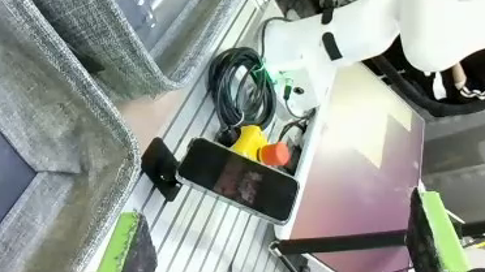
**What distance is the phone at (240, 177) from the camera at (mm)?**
620 millimetres

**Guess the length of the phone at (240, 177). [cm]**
16.3 centimetres

